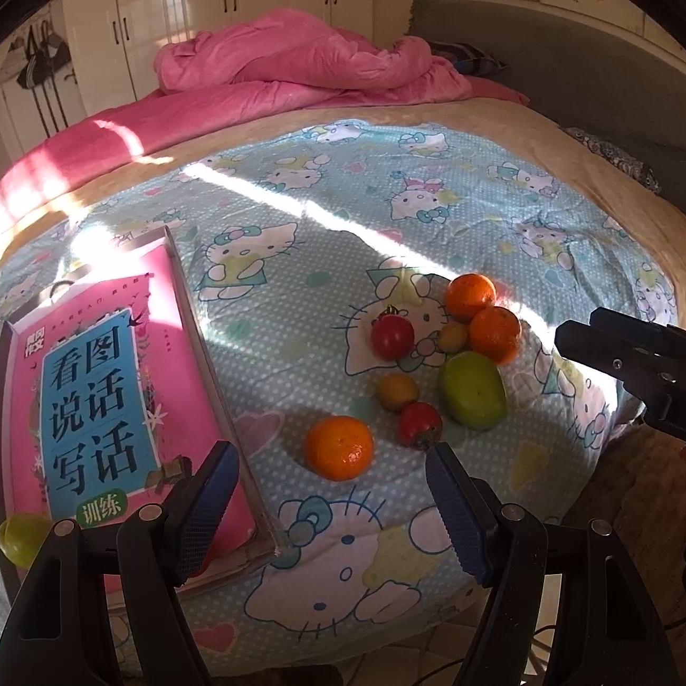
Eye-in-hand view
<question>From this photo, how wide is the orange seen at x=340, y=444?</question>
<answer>3.8 cm.</answer>
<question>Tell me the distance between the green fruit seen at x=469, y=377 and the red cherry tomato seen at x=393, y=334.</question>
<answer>6.0 cm.</answer>
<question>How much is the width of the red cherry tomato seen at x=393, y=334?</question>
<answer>3.1 cm.</answer>
